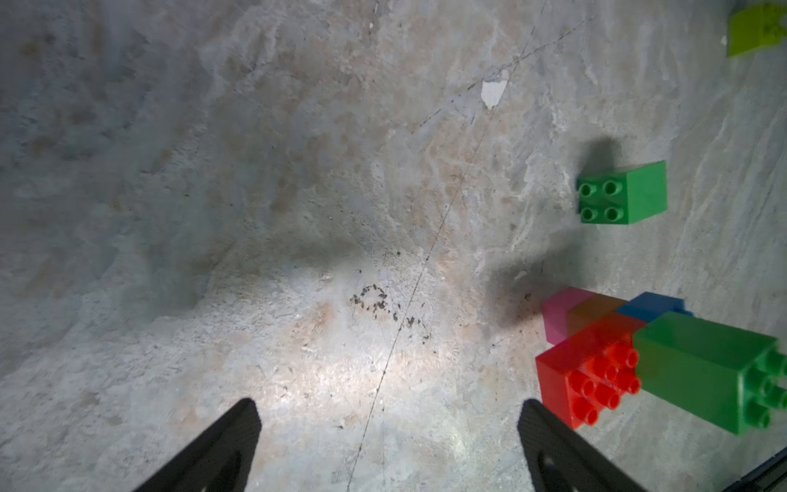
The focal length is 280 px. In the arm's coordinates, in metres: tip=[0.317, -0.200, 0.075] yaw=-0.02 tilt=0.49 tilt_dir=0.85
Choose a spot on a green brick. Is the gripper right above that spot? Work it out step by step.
Green brick: at (709, 366)
Where the gripper would land: (350, 333)
Error right in the picture ≈ 0.142 m
Error up in the picture ≈ 0.001 m
Picture right, in the arm's axes = (cos(yaw), sin(yaw)) = (cos(-0.02), sin(-0.02)) = (1.000, -0.020)
Picture up, in the arm's axes = (-sin(yaw), cos(yaw)) = (0.020, 1.000)
Move = error right × picture right + error up × picture up = 0.142 × (1.000, -0.020) + 0.001 × (0.020, 1.000) = (0.142, -0.002) m
New position = tip + move = (0.317, -0.200) + (0.142, -0.002) = (0.459, -0.202) m
Distance to move = √(0.142² + (-0.002)²) = 0.142 m
Lined up (within 0.02 m)? 0.142 ≥ 0.02, so no
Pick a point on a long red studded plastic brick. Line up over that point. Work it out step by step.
Long red studded plastic brick: at (586, 367)
Where the gripper would land: (350, 333)
Error right in the picture ≈ 0.109 m
Error up in the picture ≈ -0.010 m
Picture right, in the arm's axes = (cos(yaw), sin(yaw)) = (cos(-0.02), sin(-0.02)) = (1.000, -0.020)
Picture up, in the arm's axes = (-sin(yaw), cos(yaw)) = (0.020, 1.000)
Move = error right × picture right + error up × picture up = 0.109 × (1.000, -0.020) + (-0.010) × (0.020, 1.000) = (0.109, -0.012) m
New position = tip + move = (0.317, -0.200) + (0.109, -0.012) = (0.426, -0.212) m
Distance to move = √(0.109² + (-0.012)²) = 0.110 m
Lined up before the move (within 0.02 m)? 0.110 ≥ 0.02, so no
